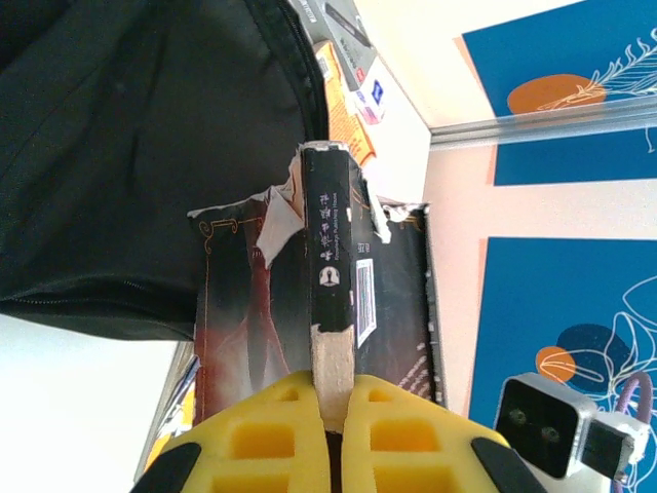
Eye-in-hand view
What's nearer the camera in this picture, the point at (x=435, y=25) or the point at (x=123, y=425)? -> The point at (x=123, y=425).
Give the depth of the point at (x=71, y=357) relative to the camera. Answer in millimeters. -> Approx. 296 mm.
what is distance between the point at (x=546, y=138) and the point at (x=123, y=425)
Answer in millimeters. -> Approx. 855 mm.
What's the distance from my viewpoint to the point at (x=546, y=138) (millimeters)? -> Approx. 808 mm.
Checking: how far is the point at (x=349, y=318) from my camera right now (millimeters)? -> Approx. 81 mm.
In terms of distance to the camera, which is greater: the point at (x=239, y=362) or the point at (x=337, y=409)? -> The point at (x=239, y=362).
